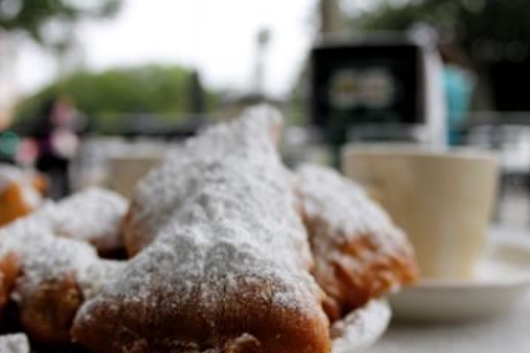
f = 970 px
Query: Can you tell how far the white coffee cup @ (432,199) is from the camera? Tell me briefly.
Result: Close to 53.7 cm.
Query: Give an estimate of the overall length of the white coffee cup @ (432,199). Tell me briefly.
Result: 9.1 cm, roughly.
